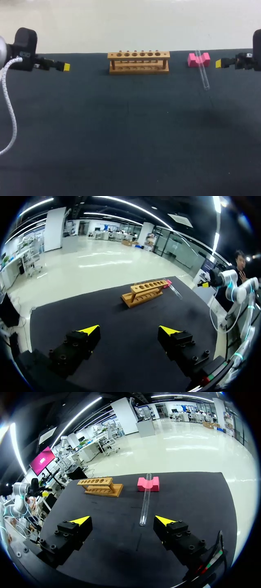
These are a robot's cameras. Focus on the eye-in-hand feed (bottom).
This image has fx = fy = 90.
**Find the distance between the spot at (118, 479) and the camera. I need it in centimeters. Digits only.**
45.3

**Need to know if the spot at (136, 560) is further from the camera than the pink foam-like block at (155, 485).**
no

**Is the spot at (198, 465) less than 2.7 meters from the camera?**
yes

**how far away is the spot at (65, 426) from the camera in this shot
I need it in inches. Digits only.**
127.0

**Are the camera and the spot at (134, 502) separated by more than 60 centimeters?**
no

